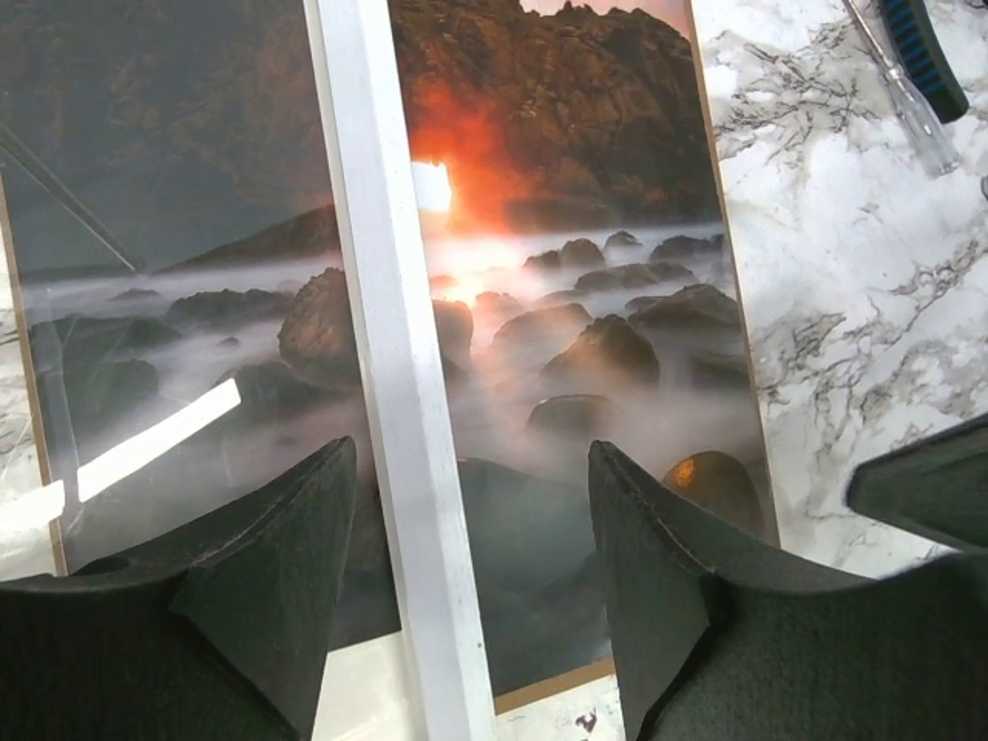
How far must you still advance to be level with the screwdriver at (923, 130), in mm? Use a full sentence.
Counting only the direction the gripper points, the screwdriver at (923, 130) is ahead of the jaw tips by 263 mm.
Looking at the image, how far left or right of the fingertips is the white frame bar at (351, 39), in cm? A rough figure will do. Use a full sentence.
The left/right gap between the gripper fingers and the white frame bar at (351, 39) measures 5 cm to the left.
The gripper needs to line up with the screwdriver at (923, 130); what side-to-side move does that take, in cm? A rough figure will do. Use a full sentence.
Measured left/right from the fingertips, the screwdriver at (923, 130) sits 26 cm to the right.
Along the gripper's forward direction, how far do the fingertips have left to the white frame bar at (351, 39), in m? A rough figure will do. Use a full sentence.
The approach depth from the fingertips to the white frame bar at (351, 39) is about 0.18 m.
